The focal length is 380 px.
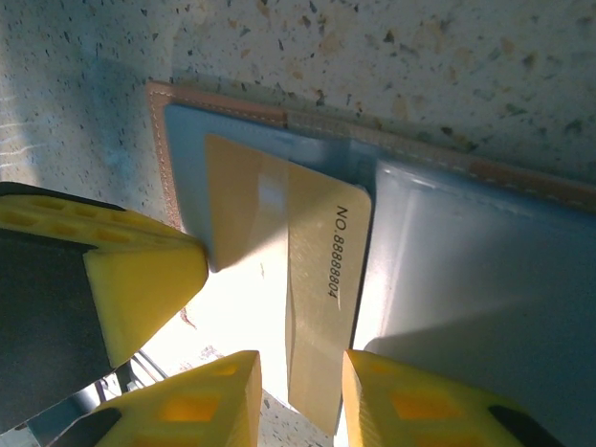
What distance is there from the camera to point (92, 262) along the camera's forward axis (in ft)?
0.30

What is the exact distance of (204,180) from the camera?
11.6 centimetres

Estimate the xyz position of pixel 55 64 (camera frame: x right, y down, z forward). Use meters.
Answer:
(-0.111, -0.073, 0.171)

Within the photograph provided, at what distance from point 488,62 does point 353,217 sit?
0.04 m

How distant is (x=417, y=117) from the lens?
0.07 m

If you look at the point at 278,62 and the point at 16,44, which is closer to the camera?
the point at 278,62

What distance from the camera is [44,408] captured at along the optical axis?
0.323 feet

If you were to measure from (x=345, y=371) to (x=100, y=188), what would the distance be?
0.16 m

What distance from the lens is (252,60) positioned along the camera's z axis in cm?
9.4

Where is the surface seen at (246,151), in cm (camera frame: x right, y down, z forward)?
(-1.4, -1.9, 9.9)

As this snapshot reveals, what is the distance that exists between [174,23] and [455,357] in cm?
11.4

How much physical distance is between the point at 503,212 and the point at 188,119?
3.42 inches

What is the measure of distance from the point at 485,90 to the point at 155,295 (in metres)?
0.10

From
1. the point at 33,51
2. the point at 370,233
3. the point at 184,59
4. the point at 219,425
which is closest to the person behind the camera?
the point at 219,425

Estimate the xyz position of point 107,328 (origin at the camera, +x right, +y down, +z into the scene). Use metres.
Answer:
(-0.051, 0.028, 0.098)

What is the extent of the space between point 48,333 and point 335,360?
0.248ft

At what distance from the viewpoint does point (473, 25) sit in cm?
6.1

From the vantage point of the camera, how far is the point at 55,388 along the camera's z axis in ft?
0.32

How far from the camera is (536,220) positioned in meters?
0.06

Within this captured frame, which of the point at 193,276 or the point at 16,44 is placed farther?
the point at 16,44

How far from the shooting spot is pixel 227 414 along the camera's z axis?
0.201 ft

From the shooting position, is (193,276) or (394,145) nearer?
(394,145)

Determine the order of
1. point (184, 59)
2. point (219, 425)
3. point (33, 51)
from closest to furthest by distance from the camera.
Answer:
1. point (219, 425)
2. point (184, 59)
3. point (33, 51)
